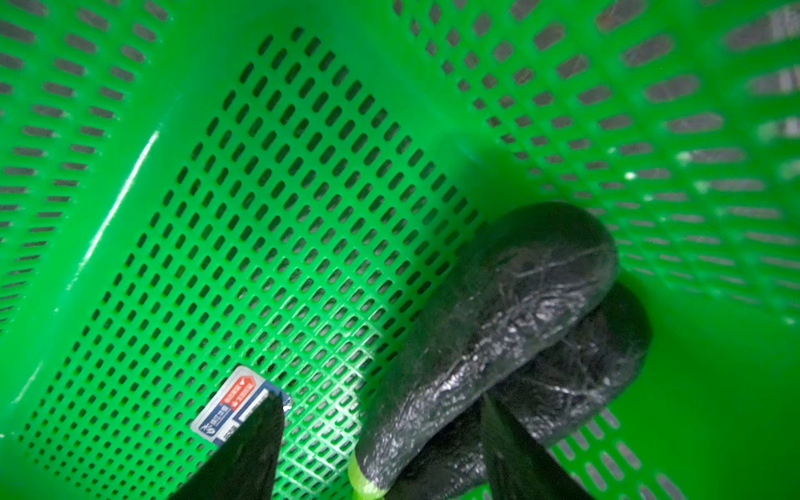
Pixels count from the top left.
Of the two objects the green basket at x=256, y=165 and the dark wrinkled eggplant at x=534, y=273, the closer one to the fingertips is the dark wrinkled eggplant.
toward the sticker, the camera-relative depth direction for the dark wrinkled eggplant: farther
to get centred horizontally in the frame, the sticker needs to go right.
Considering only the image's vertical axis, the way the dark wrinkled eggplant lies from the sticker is up.
